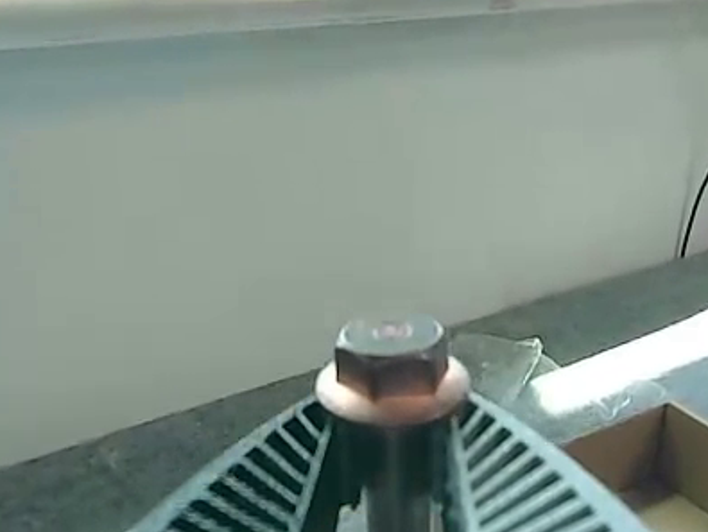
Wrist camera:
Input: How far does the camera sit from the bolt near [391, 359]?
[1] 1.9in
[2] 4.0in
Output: 2
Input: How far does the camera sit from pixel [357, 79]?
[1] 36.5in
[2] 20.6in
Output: 2
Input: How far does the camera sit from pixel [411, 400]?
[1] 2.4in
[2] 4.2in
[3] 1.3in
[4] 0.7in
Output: 2
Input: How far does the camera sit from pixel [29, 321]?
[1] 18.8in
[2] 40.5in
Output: 1
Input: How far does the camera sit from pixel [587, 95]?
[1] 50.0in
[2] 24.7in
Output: 2
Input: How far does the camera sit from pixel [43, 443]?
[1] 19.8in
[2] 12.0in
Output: 1
